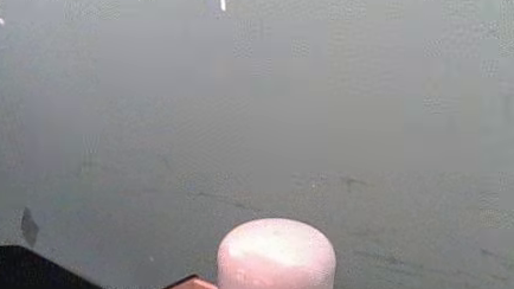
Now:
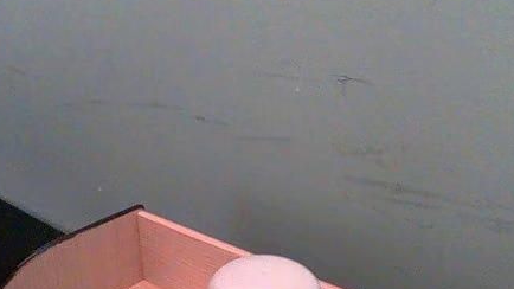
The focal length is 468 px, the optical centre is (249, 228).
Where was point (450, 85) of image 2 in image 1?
[424, 188]
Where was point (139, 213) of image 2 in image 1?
[195, 281]
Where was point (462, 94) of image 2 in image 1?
[432, 194]
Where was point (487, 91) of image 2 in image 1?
[449, 193]
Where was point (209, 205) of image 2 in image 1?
hidden
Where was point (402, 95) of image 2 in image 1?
[390, 193]
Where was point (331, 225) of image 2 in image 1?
out of view
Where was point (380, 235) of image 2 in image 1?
out of view
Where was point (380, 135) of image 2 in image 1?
[377, 221]
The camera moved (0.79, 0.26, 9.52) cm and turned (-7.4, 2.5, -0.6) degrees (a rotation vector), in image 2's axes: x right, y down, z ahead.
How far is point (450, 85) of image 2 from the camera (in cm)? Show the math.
Same point in image 1: (424, 188)
Lens distortion: small
Corrected for the turn = (424, 188) rotated by (7.4, -2.5, 0.6) degrees = (405, 129)
Shift in x = 405 - 450 = -45 px
Pixels from centre = 405 - 249 = 156 px
Depth = (focal length * move right - pixels from centre * move ahead) / shift = (468 * 0.79 - 156 * 9.52) / (-45) = (369.72 - 1485.12) / (-45) = -1115.4 / (-45) = 24.8 cm
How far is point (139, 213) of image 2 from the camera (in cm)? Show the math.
Same point in image 1: (195, 281)
Lens distortion: small
Corrected for the turn = (195, 281) rotated by (7.4, -2.5, 0.6) degrees = (174, 220)
Shift in x = 174 - 139 = 35 px
Pixels from centre = 174 - 249 = -75 px
Depth = (focal length * move right - pixels from centre * move ahead) / shift = (468 * 0.79 - (-75) * 9.52) / 35 = (369.72 - (-714)) / 35 = 1083.72 / 35 = 31.0 cm
